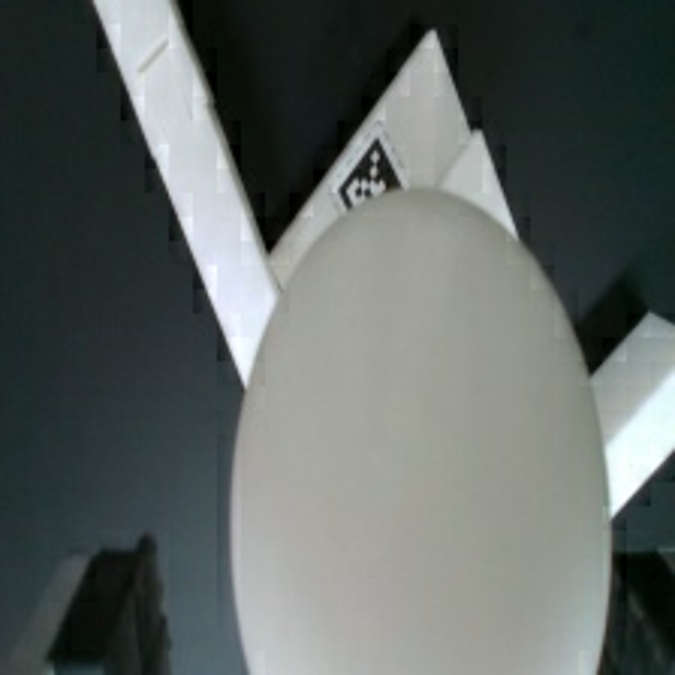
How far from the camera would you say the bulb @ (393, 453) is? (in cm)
8 cm.
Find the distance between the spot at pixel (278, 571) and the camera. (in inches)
3 in.
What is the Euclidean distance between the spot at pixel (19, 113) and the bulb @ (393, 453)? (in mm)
175 mm.
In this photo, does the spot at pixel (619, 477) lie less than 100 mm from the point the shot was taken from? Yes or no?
No.
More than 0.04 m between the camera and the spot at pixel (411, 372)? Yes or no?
Yes.
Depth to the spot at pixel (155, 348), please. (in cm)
20 cm.
